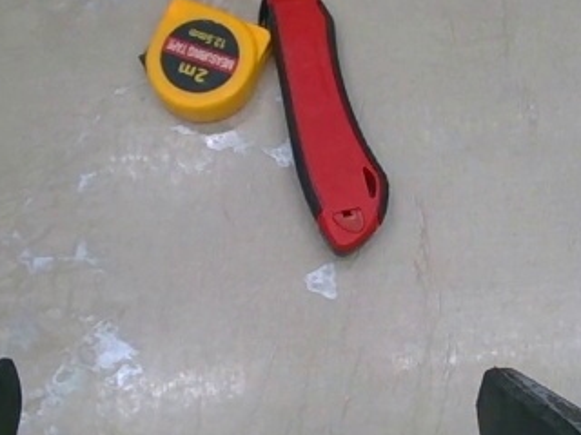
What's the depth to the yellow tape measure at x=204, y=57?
From the viewpoint of this photo, the yellow tape measure at x=204, y=57 is 39.5 centimeters away.
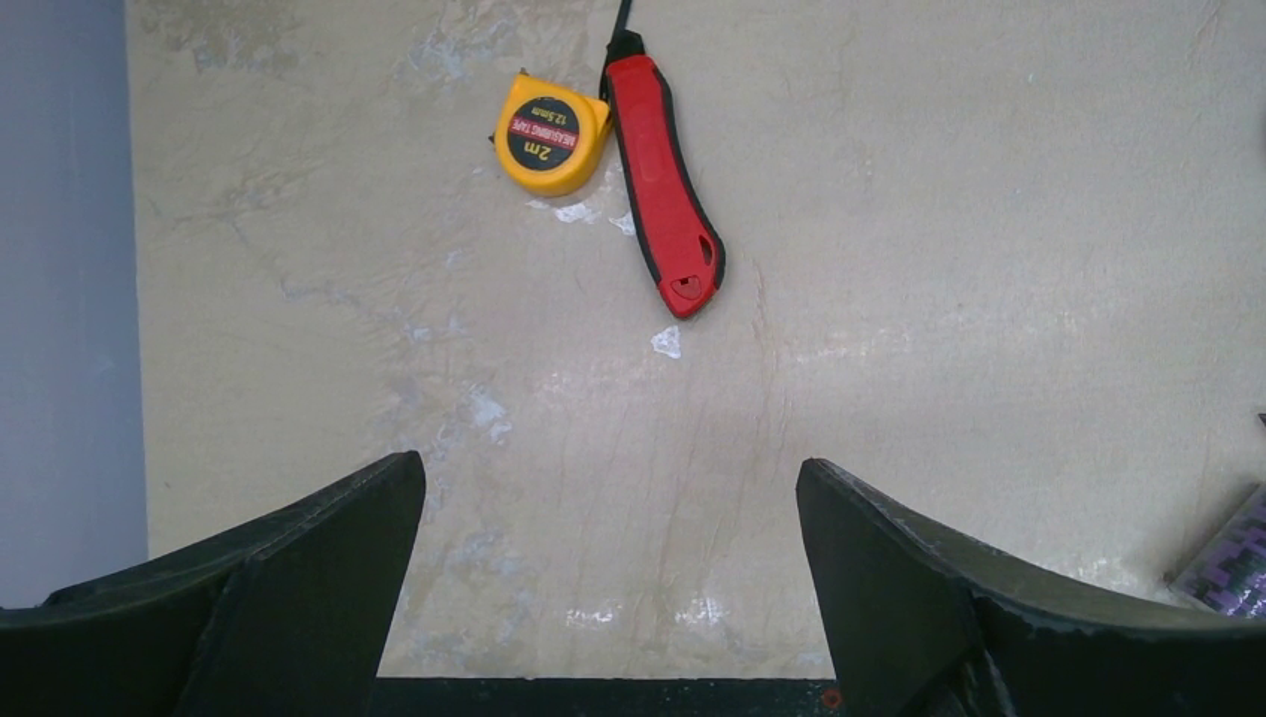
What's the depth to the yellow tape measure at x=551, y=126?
From the viewpoint of this photo, the yellow tape measure at x=551, y=126 is 34.1 centimeters away.
